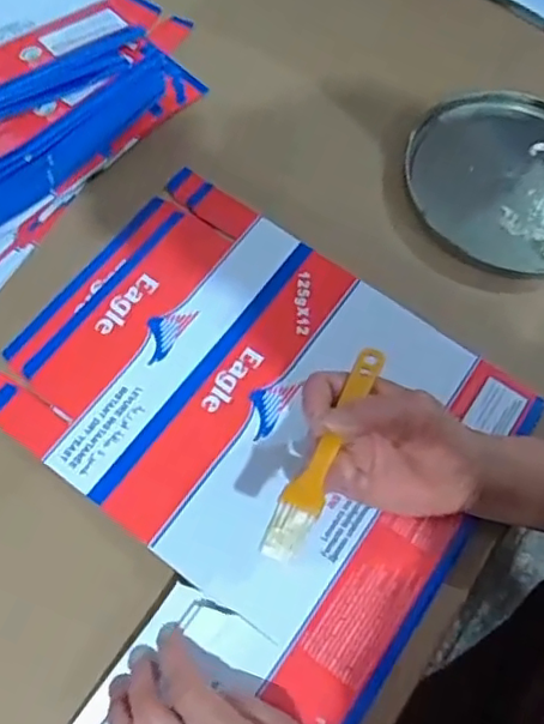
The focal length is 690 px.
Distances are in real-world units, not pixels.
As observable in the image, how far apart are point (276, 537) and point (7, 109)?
0.32m

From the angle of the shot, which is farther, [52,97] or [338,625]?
[52,97]

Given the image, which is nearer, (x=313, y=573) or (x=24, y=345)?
(x=313, y=573)

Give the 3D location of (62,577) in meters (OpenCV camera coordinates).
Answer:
(-0.127, 0.129, 0.410)

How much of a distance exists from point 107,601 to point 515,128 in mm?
484

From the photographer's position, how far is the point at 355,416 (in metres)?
0.38

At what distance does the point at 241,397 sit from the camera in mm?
459

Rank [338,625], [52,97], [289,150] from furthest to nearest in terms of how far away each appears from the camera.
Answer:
[289,150], [52,97], [338,625]

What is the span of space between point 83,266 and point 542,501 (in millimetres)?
342

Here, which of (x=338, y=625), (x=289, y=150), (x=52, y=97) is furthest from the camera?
(x=289, y=150)

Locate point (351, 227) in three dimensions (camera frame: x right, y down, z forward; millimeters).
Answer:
(58, -101, 518)

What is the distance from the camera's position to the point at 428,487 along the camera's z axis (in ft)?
1.33

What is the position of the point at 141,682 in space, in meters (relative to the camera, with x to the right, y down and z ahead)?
(-0.069, 0.169, 0.361)

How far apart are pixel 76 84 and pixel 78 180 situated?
6.6 cm

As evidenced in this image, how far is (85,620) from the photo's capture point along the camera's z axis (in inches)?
15.91

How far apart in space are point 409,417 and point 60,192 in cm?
29.2

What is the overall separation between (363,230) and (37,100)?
9.70 inches

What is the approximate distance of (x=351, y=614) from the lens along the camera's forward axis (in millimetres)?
410

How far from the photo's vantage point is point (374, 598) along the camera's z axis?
41.5 cm

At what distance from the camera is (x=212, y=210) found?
1.699ft

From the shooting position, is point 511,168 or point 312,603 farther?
point 511,168

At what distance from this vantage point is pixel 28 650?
1.293 feet

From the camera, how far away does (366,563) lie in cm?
42.2
